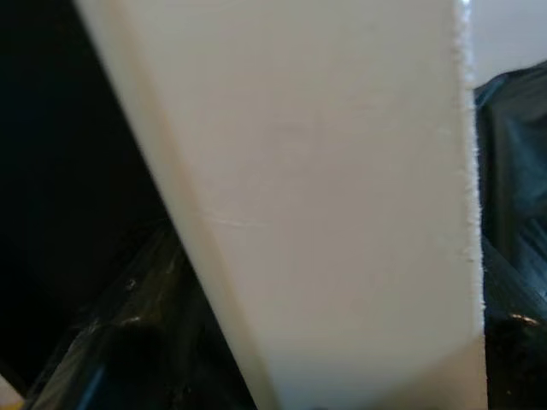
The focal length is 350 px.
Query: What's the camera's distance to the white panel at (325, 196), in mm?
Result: 53mm
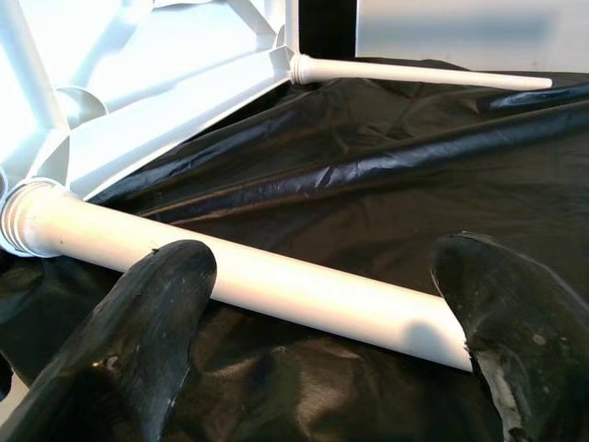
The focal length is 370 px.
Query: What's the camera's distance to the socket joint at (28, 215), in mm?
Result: 215mm
